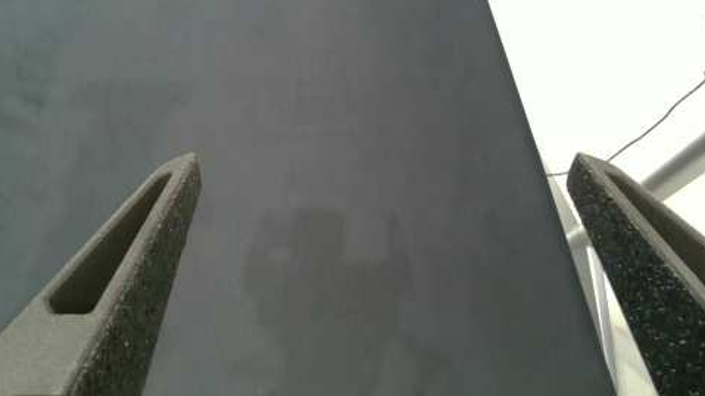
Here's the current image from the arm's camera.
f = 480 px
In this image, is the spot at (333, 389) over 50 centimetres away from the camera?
No.
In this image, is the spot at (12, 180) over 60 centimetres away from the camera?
No.
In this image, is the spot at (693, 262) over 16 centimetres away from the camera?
No.
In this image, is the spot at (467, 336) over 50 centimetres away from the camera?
No.
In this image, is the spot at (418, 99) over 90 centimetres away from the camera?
No.
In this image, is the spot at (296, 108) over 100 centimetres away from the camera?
No.
